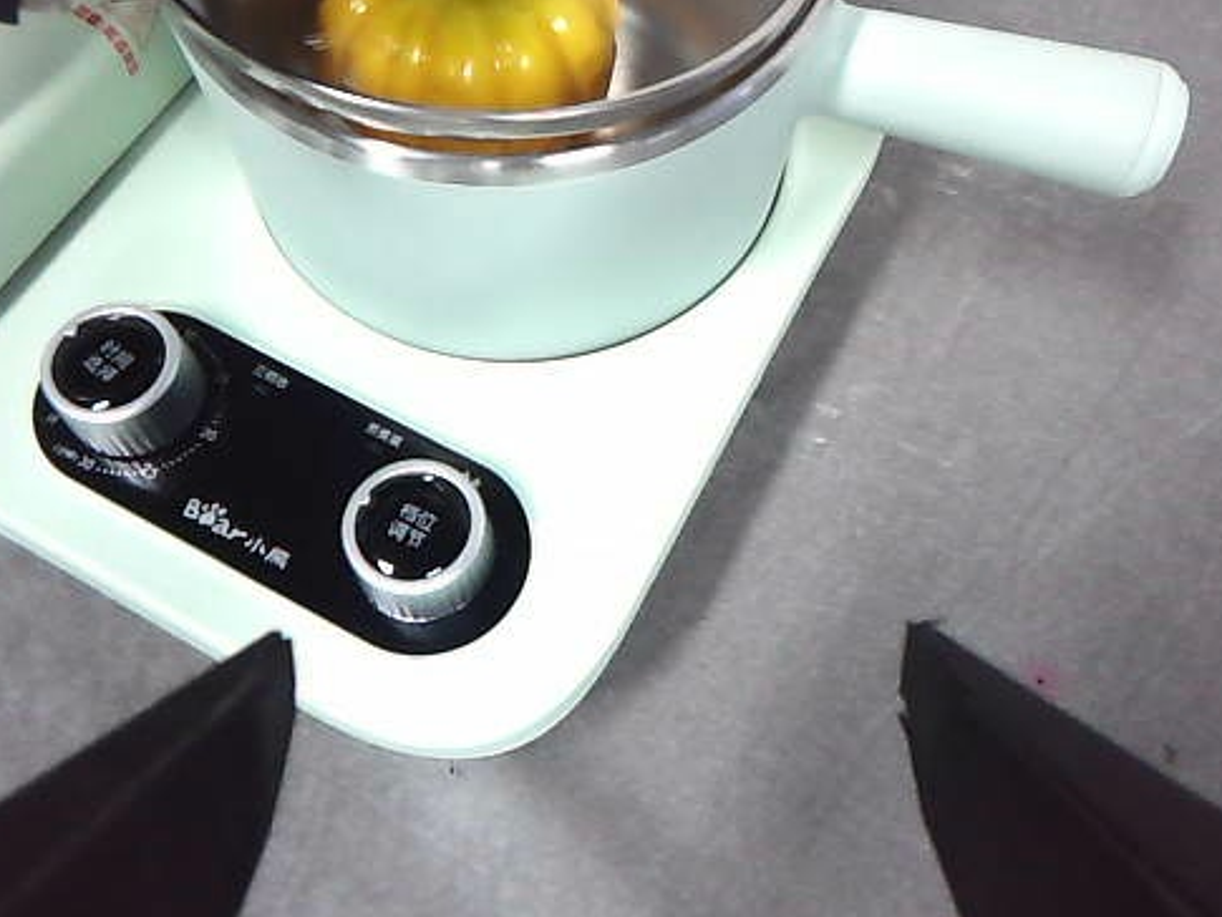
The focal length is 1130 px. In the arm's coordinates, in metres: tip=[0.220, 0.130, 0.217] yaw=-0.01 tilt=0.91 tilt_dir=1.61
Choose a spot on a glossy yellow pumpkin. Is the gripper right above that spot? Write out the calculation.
Glossy yellow pumpkin: pixel (464, 1)
Where the gripper would land: (629, 901)
Gap right in the picture ≈ -0.038 m
Gap up in the picture ≈ 0.188 m
Picture right, in the arm's axes = (cos(yaw), sin(yaw)) = (cos(-0.01), sin(-0.01)) = (1.000, -0.010)
Picture up, in the arm's axes = (-sin(yaw), cos(yaw)) = (0.010, 1.000)
Move = gap right × picture right + gap up × picture up = -0.038 × (1.000, -0.010) + 0.188 × (0.010, 1.000) = (-0.036, 0.188) m
Goal = tip + move = (0.220, 0.130) + (-0.036, 0.188) = (0.184, 0.318) m
Distance to move = √((-0.036)² + 0.188²) = 0.191 m
Lined up (within 0.02 m)? 0.191 ≥ 0.02, so no
